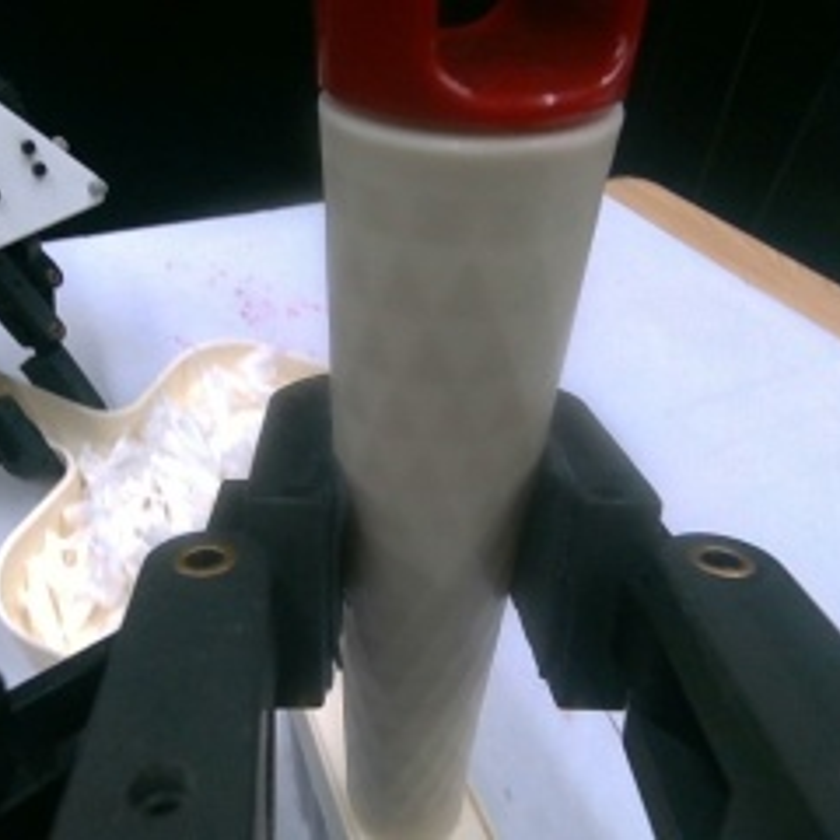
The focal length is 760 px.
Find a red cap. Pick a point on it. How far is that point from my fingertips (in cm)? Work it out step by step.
Where the fingertips would meet: pixel (419, 464), depth ≈ 11.2 cm
Red cap: pixel (526, 68), depth ≈ 6.0 cm
Ahead = object depth - fingertip depth = 6.0 - 11.2 = -5.2 cm
Right of the fingertips ≈ 0.4 cm
Down from the fingertips ≈ -3.4 cm
Total distance = sqrt(ahead^2 + right^2 + down^2) = sqrt((-5.2)^2 + 0.4^2 + (-3.4)^2) = 6.2 cm
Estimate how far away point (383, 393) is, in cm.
7.5
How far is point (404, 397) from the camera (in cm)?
7.5
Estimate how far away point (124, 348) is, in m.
0.39
